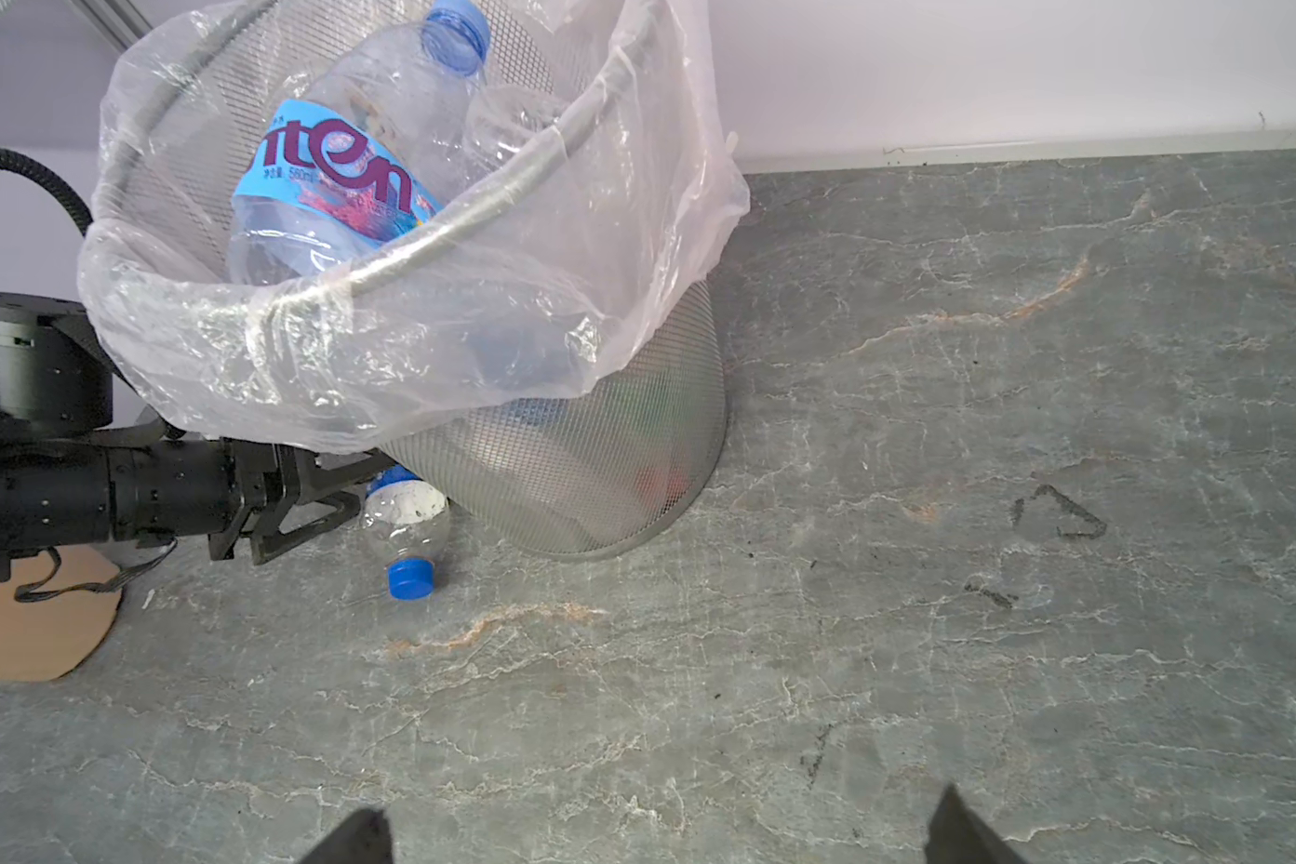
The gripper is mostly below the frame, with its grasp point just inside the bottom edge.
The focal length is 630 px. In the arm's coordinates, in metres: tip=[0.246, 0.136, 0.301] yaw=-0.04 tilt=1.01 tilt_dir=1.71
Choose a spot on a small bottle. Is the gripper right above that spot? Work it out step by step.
Small bottle: pixel (403, 505)
Where the gripper would land: (797, 859)
Offset right in the picture ≈ -0.258 m
Offset up in the picture ≈ 0.214 m
Picture right, in the arm's axes = (cos(yaw), sin(yaw)) = (cos(-0.04), sin(-0.04)) = (0.999, -0.040)
Picture up, in the arm's axes = (-sin(yaw), cos(yaw)) = (0.040, 0.999)
Move = offset right × picture right + offset up × picture up = -0.258 × (0.999, -0.040) + 0.214 × (0.040, 0.999) = (-0.249, 0.224) m
Goal = tip + move = (0.246, 0.136) + (-0.249, 0.224) = (-0.003, 0.360) m
Length of the move = √((-0.249)² + 0.224²) = 0.335 m
Lined up (within 0.02 m)? 0.335 ≥ 0.02, so no
